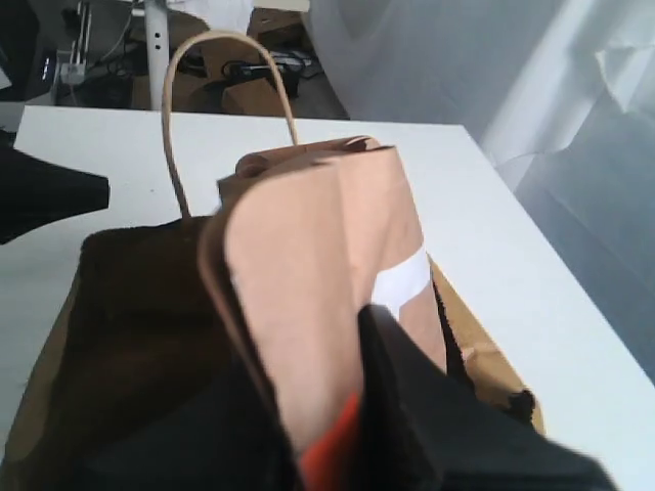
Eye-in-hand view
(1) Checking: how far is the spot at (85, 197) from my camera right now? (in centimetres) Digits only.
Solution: 34.4
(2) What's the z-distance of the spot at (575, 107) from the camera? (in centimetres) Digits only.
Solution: 107.8
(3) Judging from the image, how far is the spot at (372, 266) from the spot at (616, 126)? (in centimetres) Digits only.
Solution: 107.8
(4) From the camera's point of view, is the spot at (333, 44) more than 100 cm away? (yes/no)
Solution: yes
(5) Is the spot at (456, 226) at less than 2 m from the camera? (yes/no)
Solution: yes
